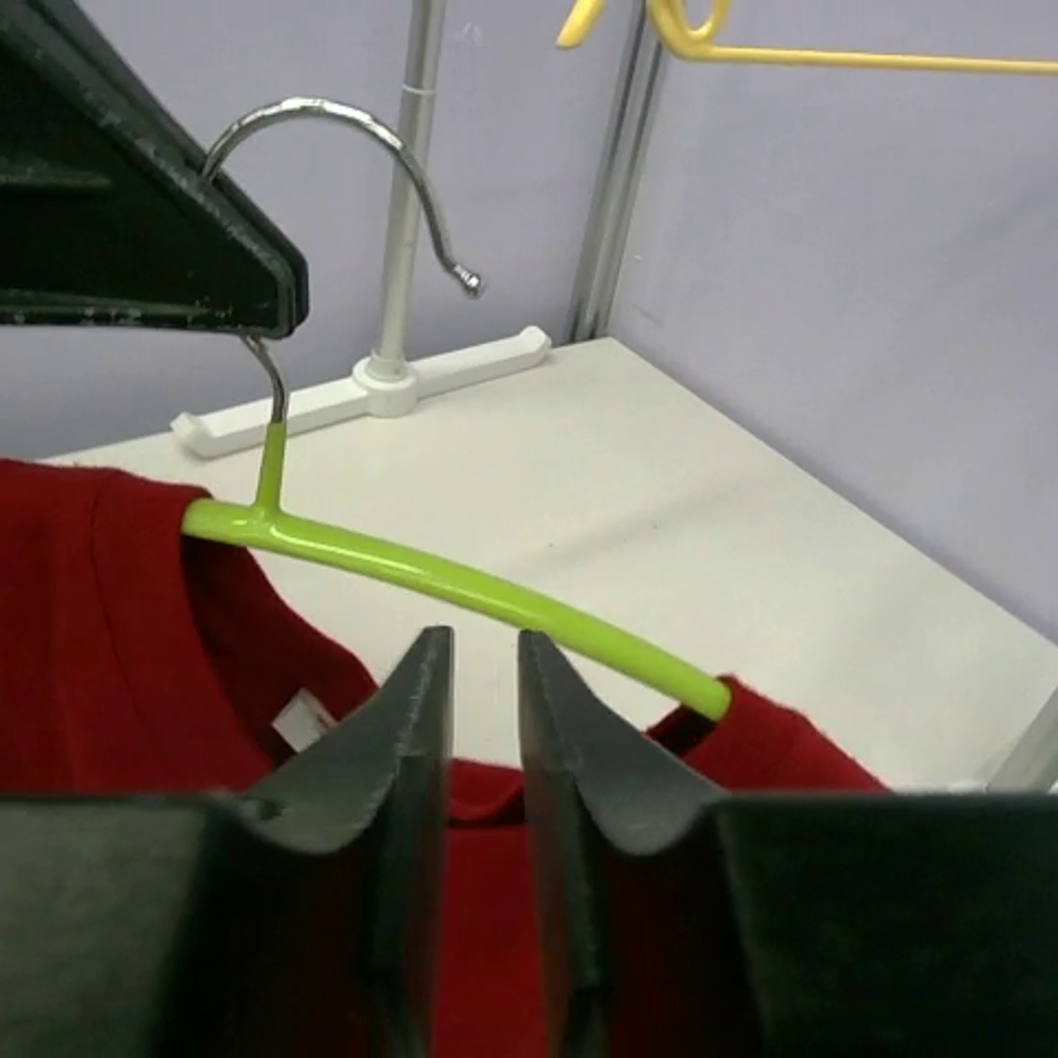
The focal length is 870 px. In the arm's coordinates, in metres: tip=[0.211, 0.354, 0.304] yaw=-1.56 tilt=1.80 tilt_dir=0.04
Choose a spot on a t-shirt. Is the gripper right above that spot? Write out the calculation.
T-shirt: pixel (104, 627)
Spot straight below the gripper: below the picture
Offset right in the picture ≈ -0.079 m
Offset up in the picture ≈ 0.030 m
Picture right, in the arm's axes = (cos(yaw), sin(yaw)) = (cos(-1.56), sin(-1.56)) = (0.011, -1.000)
Picture up, in the arm's axes = (-sin(yaw), cos(yaw)) = (1.000, 0.011)
Move = offset right × picture right + offset up × picture up = -0.079 × (0.011, -1.000) + 0.030 × (1.000, 0.011) = (0.029, 0.079) m
New position = tip + move = (0.211, 0.354) + (0.029, 0.079) = (0.240, 0.433) m
Length of the move = √(0.029² + 0.079²) = 0.084 m
Lined up (within 0.02 m)? 0.084 ≥ 0.02, so no
